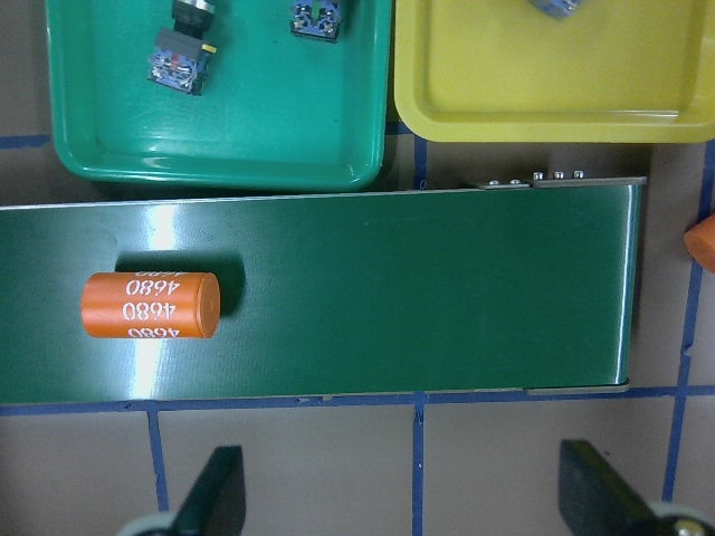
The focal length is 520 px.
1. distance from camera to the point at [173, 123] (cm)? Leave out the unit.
41.2
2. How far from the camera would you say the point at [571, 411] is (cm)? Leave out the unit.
47.2
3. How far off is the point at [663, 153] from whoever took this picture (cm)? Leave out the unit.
41.8
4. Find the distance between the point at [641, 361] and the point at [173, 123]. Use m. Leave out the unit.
0.447
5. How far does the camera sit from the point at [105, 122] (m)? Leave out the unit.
0.412
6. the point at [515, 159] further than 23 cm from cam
Yes
